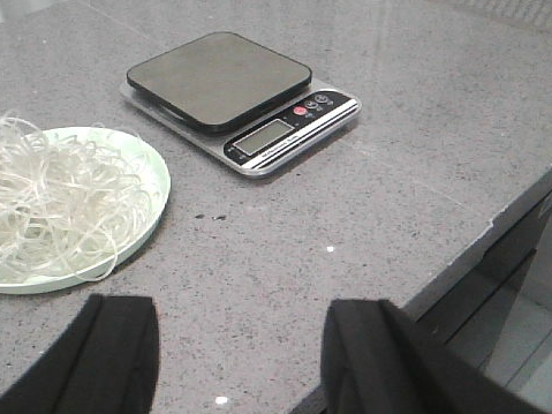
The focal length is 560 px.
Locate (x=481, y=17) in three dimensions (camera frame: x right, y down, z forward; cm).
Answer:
(24.6, -22.7, 69.9)

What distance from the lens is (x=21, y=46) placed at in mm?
671

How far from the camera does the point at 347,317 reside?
107 mm

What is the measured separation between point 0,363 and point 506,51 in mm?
574

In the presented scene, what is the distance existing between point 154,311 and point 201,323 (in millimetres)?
262

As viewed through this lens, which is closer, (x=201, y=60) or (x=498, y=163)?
(x=498, y=163)

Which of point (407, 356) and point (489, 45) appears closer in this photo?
point (407, 356)

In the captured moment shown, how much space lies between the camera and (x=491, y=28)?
2.219ft

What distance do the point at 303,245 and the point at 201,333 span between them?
0.104 m

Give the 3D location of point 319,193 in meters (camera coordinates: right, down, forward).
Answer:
(0.035, -0.011, 0.459)

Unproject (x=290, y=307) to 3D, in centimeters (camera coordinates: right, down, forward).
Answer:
(1.0, 6.6, 37.4)

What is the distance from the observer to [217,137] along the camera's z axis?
0.480 m

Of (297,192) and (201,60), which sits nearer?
(297,192)

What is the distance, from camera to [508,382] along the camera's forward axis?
1287 millimetres

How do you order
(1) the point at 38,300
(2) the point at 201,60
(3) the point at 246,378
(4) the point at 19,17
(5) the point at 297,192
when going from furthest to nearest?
(4) the point at 19,17 > (2) the point at 201,60 > (5) the point at 297,192 > (1) the point at 38,300 > (3) the point at 246,378

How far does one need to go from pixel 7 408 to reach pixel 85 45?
66.1 cm

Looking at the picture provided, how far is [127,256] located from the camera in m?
0.396

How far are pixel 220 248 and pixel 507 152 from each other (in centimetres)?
26.2

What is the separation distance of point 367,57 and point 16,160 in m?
0.403

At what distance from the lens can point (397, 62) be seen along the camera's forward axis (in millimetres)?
620

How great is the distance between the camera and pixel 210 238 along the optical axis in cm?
42.2

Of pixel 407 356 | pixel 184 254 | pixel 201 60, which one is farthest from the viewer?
pixel 201 60

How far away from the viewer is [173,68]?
0.543 metres
